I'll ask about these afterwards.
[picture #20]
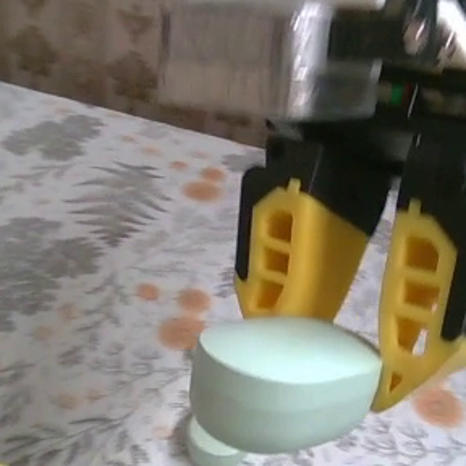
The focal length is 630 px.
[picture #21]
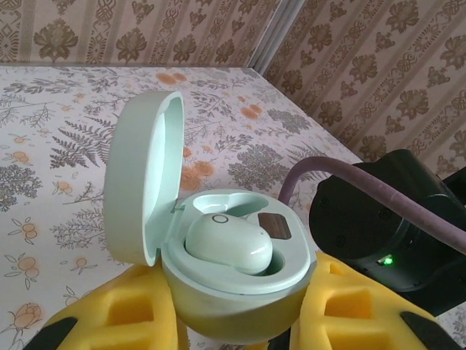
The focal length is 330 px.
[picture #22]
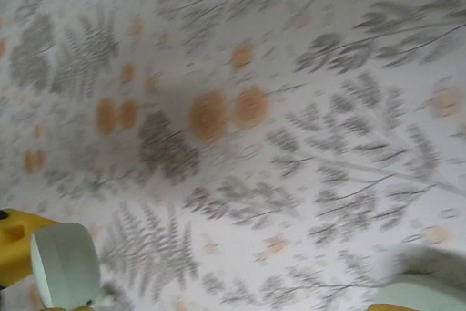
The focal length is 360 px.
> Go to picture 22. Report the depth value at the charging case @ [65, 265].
That's 159 millimetres.
